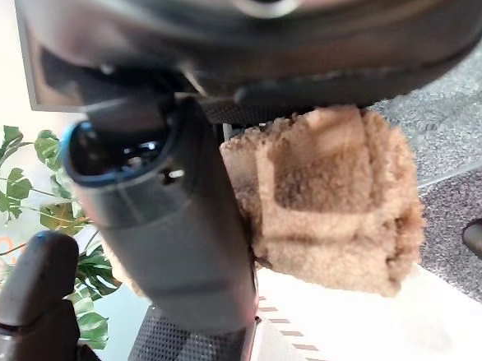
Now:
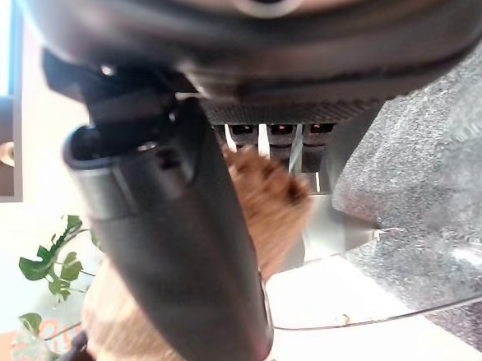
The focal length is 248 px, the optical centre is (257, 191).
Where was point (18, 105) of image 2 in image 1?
out of view
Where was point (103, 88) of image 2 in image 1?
on the gripper
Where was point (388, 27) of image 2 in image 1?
on the gripper
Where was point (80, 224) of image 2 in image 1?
[21, 137]
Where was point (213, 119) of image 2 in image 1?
on the gripper
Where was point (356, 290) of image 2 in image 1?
hidden
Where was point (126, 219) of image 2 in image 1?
on the gripper
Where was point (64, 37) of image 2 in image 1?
on the gripper
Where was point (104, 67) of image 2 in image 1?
on the gripper
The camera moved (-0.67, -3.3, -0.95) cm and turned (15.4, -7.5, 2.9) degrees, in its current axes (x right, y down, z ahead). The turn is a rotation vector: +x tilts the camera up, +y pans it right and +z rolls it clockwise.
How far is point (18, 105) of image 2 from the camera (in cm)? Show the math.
Same point in image 1: out of view, so can't triangulate
Depth by eye ~ 113.6 cm
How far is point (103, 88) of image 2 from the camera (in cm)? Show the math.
Same point in image 1: it moves with the camera, so can't triangulate
Depth by eye ~ 5.2 cm
